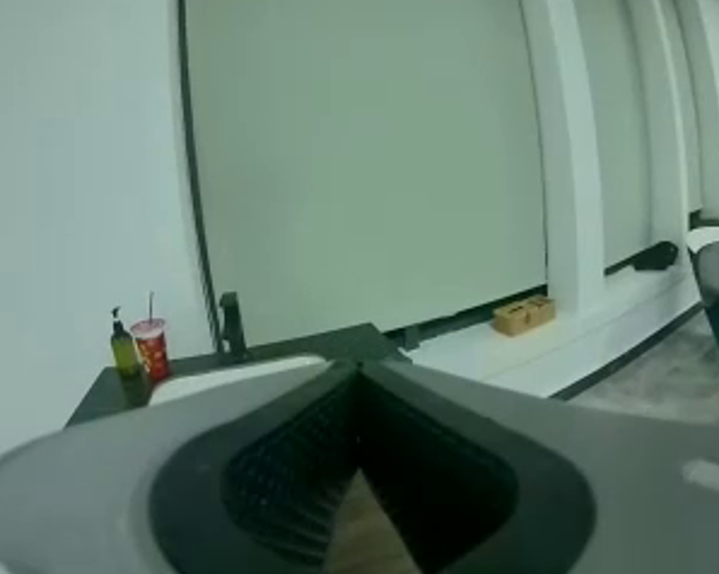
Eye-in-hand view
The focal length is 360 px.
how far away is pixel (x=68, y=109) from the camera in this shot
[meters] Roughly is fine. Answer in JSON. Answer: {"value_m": 0.8}
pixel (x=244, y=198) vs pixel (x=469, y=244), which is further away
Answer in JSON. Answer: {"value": "pixel (x=469, y=244)"}
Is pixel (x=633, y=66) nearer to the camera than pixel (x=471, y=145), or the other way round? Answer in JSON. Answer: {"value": "pixel (x=471, y=145)"}
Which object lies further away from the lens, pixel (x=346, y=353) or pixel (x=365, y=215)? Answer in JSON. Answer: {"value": "pixel (x=365, y=215)"}
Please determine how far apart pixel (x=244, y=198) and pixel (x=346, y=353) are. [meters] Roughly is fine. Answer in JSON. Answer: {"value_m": 0.6}
